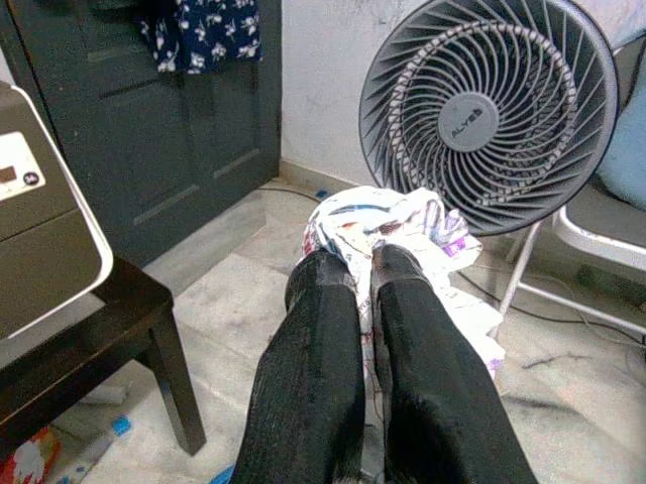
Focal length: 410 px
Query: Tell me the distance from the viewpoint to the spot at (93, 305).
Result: 53.5 centimetres
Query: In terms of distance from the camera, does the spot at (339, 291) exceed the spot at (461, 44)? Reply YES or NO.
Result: NO
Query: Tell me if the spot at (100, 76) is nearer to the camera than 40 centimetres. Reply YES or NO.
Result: NO
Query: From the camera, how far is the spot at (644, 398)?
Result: 93.7 centimetres
